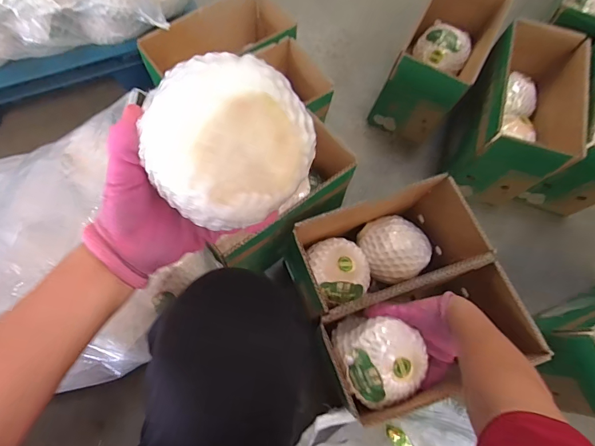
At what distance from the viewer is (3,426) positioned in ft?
0.79

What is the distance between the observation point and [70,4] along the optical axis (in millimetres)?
605

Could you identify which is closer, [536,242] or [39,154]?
[39,154]

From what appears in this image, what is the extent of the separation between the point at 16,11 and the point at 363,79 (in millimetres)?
714

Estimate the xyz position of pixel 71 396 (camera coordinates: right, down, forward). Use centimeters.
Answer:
(-43.3, 33.3, 69.0)

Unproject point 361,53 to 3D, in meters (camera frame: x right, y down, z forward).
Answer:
(0.157, -0.431, 0.998)

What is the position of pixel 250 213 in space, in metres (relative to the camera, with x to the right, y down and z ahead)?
(-0.033, -0.006, 0.254)

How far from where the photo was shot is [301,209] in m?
0.62

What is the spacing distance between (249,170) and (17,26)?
27.29 inches

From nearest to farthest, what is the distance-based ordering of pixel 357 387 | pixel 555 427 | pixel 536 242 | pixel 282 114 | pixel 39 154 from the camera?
pixel 282 114 < pixel 555 427 < pixel 357 387 < pixel 39 154 < pixel 536 242

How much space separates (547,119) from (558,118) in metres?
0.03

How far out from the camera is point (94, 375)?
589 mm

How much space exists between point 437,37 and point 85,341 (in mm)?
870

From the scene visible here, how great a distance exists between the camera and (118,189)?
0.938 feet

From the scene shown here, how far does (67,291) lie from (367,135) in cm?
77.1

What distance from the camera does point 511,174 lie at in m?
0.75

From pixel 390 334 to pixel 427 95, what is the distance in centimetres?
47.2

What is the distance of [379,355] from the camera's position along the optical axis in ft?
1.71

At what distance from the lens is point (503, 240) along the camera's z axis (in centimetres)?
90.0

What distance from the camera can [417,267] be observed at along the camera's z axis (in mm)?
695

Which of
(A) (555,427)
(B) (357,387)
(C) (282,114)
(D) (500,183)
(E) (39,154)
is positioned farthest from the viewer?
(D) (500,183)

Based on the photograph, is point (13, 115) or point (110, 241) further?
point (13, 115)
